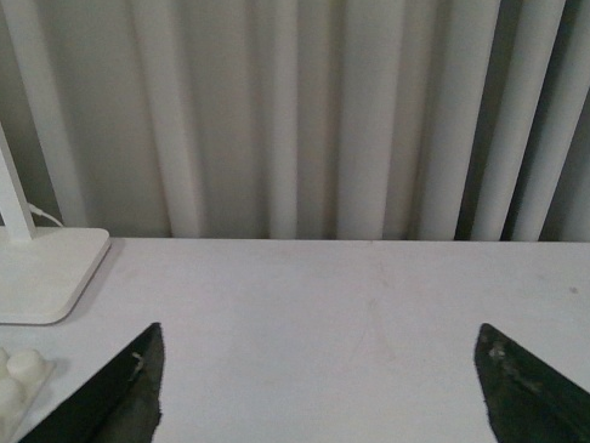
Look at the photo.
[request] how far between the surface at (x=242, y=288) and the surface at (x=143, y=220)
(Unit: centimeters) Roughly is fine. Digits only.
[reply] 24
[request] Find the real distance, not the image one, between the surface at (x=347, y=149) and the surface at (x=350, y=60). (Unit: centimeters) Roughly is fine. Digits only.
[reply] 10
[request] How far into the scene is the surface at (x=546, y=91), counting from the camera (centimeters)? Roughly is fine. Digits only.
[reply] 55
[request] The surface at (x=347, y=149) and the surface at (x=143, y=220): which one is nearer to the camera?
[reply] surface at (x=347, y=149)
